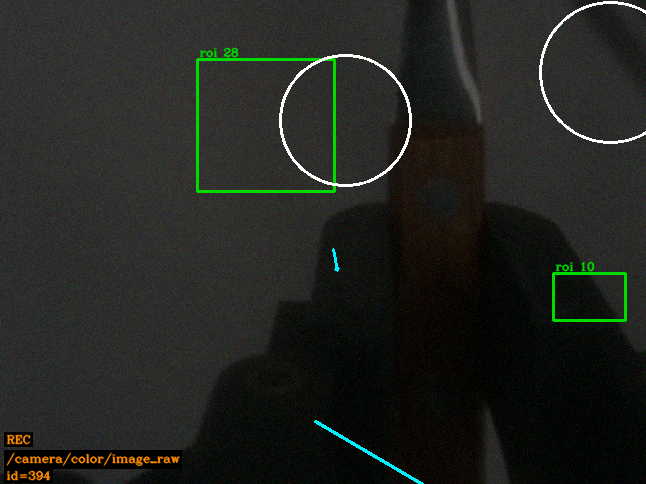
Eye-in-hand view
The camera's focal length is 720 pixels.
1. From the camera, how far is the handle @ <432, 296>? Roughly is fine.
Its depth is about 8 cm.
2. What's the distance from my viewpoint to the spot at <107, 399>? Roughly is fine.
Depth: 17 cm.
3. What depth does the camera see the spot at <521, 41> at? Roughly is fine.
It's about 18 cm away.
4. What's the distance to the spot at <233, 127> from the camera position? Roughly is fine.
Looks like 18 cm.
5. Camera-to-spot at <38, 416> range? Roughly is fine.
Maybe 17 cm.
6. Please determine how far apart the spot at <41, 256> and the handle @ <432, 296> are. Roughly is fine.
Straight line: 12 cm.
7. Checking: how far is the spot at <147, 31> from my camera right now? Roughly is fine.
It's about 18 cm away.
